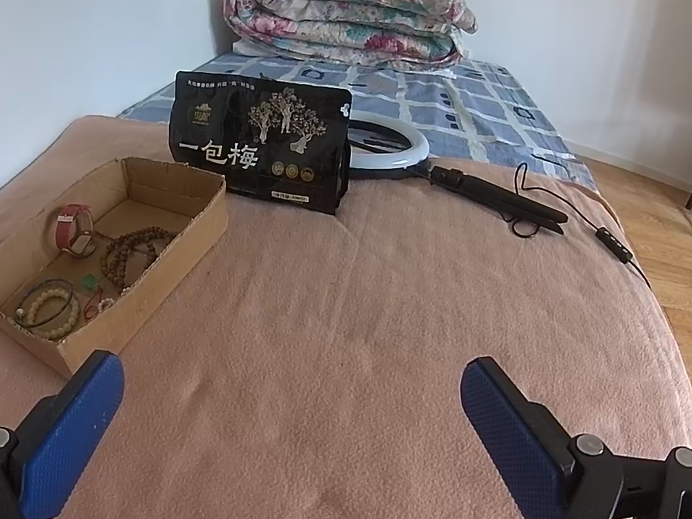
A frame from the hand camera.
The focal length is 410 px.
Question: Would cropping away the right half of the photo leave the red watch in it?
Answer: Yes

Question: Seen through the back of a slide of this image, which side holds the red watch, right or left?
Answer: Right

